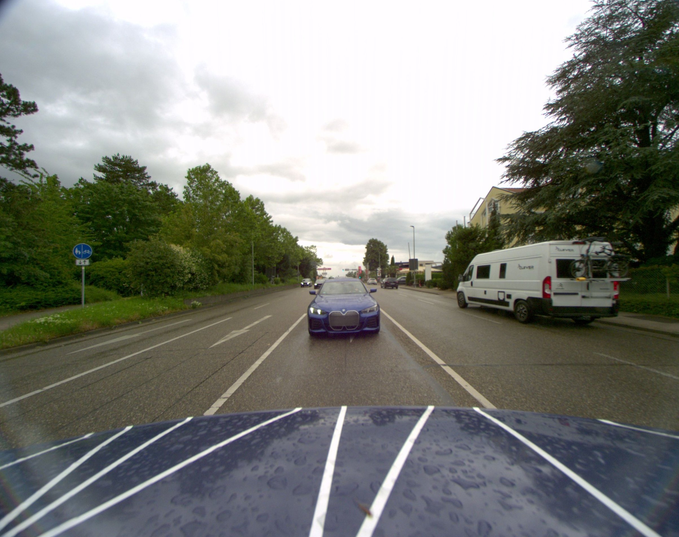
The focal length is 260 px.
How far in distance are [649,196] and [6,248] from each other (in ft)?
95.3

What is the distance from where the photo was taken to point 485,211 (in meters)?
40.4

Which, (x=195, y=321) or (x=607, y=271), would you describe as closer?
(x=607, y=271)

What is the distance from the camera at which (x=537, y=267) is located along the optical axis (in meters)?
7.24

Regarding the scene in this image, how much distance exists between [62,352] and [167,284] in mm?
6789

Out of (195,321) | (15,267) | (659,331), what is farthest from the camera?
(15,267)

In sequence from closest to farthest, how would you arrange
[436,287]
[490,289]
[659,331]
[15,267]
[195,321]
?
1. [659,331]
2. [490,289]
3. [195,321]
4. [15,267]
5. [436,287]

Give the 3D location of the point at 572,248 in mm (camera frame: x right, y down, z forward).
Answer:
(5738, -480, 6222)

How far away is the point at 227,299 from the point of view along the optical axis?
19.5 m

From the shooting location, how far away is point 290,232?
51.2 metres

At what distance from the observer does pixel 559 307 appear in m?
6.39

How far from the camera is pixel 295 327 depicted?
27.9 feet

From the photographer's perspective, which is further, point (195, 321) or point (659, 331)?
point (195, 321)

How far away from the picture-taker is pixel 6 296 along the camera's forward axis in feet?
44.4

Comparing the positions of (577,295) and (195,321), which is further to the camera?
(195,321)

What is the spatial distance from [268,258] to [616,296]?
32.2 metres

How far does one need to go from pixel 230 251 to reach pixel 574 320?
19156 millimetres

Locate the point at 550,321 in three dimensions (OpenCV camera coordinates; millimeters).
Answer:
(5638, 1407, 6710)

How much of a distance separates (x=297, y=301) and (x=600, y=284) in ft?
51.6

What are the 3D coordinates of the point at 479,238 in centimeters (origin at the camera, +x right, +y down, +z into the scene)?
(1206, -258, 2207)

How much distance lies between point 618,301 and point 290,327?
873cm

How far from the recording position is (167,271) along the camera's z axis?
14.2m

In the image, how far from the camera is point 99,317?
367 inches
